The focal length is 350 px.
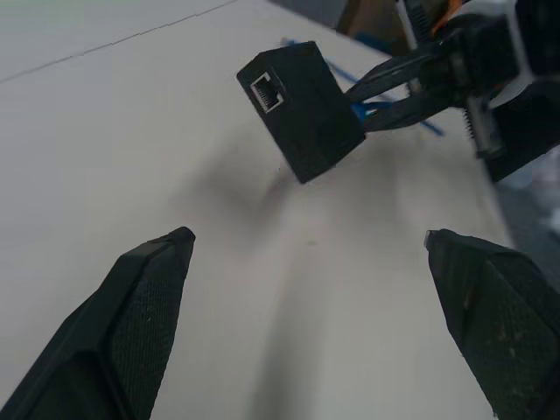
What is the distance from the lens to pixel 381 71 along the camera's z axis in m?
0.187

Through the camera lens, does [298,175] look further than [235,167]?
No

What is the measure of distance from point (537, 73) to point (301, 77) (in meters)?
0.124

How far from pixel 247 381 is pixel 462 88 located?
188 mm

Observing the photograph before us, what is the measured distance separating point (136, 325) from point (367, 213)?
0.211m

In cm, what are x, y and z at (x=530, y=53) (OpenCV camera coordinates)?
(12.8, -8.1, 17.4)

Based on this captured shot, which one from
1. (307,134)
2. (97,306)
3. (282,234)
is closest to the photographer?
(97,306)

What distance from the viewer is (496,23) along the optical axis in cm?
17.4

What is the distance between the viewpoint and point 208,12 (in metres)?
0.439

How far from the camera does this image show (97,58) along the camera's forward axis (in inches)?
10.96

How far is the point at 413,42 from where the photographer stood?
202 mm

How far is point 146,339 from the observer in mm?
70

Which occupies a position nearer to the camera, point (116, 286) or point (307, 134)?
point (116, 286)

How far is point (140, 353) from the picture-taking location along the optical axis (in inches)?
2.65

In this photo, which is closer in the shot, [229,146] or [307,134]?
[307,134]

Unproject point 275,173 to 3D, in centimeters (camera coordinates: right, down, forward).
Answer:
(-0.4, -2.8, 24.9)

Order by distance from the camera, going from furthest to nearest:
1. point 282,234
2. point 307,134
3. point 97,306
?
point 282,234 → point 307,134 → point 97,306

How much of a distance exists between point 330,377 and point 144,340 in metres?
0.116

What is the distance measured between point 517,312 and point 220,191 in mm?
177

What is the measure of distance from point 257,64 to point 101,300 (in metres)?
0.124

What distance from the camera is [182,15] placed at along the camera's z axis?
0.403 metres

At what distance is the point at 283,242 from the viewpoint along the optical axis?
0.676 feet

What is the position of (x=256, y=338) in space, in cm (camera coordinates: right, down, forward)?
(-1.1, 5.9, 16.0)
